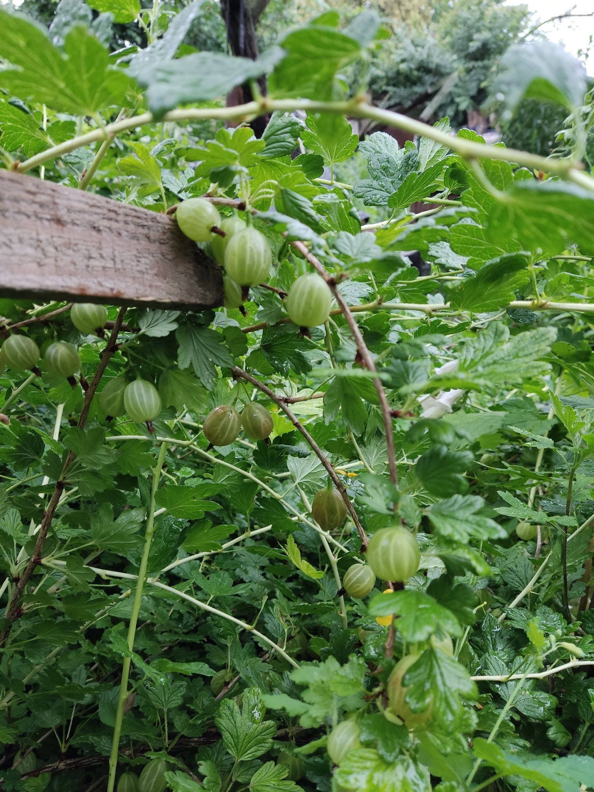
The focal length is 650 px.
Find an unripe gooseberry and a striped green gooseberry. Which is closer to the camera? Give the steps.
Unripe gooseberry: at (400, 695), depth ≈ 18.8 cm
Striped green gooseberry: at (248, 257), depth ≈ 23.1 cm
Depths: 18.8 < 23.1
Answer: unripe gooseberry
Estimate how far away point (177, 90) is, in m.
0.167
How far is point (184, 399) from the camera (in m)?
0.280
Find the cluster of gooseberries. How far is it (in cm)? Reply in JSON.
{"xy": [250, 261], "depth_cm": 23.1}
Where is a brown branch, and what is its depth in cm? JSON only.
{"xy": [362, 355], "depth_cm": 22.3}
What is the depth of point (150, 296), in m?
0.230
